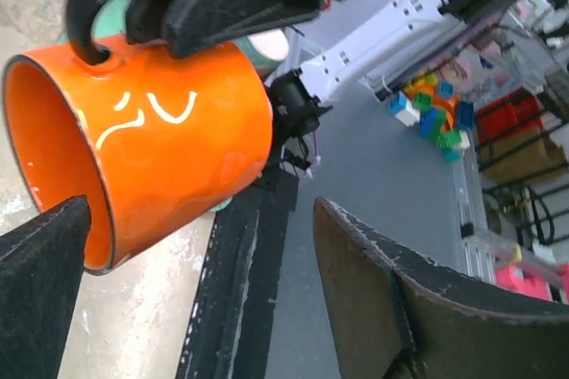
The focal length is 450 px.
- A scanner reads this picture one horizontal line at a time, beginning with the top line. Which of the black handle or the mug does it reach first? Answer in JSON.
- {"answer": "the black handle"}
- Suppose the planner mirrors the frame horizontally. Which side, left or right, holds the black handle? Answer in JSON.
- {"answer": "right"}
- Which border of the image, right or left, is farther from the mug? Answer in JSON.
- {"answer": "right"}
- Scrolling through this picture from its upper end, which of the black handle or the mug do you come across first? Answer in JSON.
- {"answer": "the black handle"}
